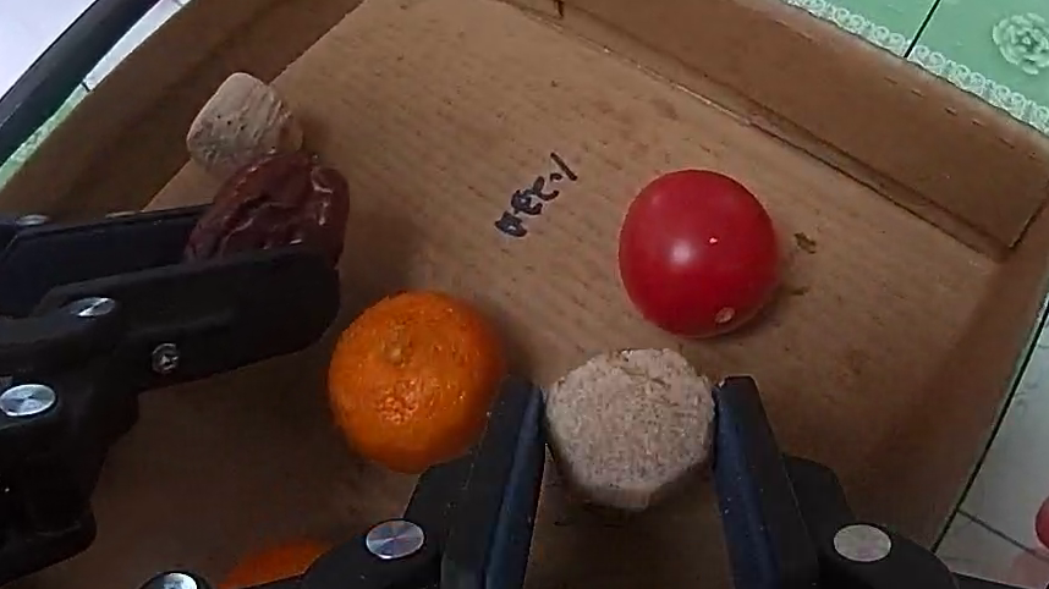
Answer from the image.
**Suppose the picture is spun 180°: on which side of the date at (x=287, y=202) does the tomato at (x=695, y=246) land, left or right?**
Left

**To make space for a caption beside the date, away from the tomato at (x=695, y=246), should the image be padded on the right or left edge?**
Left

